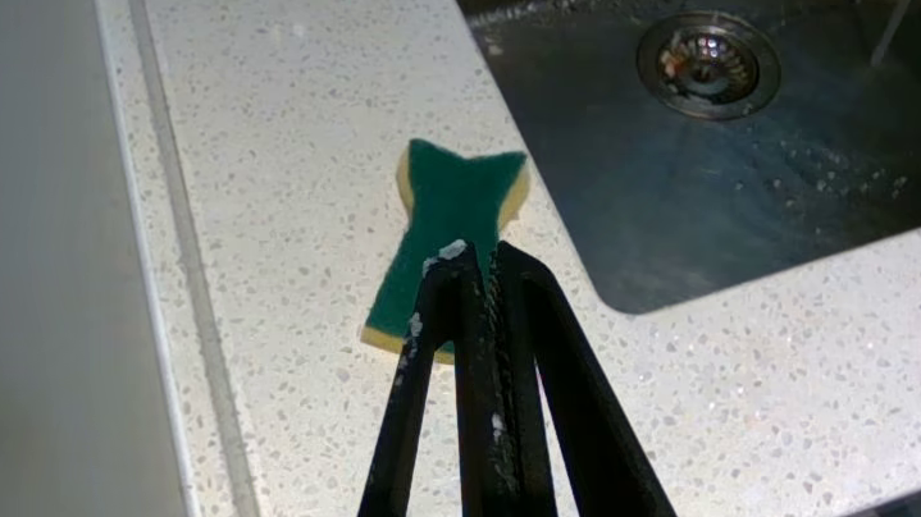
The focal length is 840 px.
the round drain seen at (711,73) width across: 11.9 cm
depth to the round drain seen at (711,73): 69.9 cm
